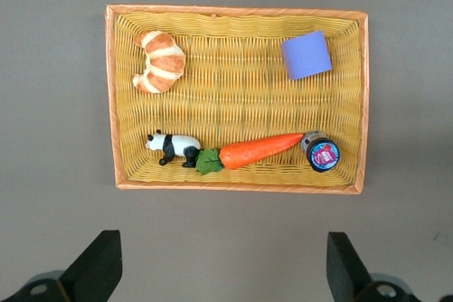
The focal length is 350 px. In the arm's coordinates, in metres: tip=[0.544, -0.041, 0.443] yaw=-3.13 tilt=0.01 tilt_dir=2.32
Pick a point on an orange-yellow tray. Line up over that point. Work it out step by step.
Orange-yellow tray: at (235, 13)
Going straight down, the gripper lands at: (239, 133)
Gap right in the image ≈ -0.001 m
Gap up in the image ≈ 0.188 m
Image right, in the arm's axes = (cos(yaw), sin(yaw)) = (cos(-3.13), sin(-3.13)) = (-1.000, -0.012)
Image up, in the arm's axes = (-sin(yaw), cos(yaw)) = (0.012, -1.000)
Move = gap right × image right + gap up × image up = -0.001 × (-1.000, -0.012) + 0.188 × (0.012, -1.000) = (0.003, -0.188) m
Goal = tip + move = (0.544, -0.041) + (0.003, -0.188) = (0.547, -0.229) m
Distance to move = √(0.003² + (-0.188)²) = 0.188 m
Already lined up (within 0.02 m)? 0.188 ≥ 0.02, so no
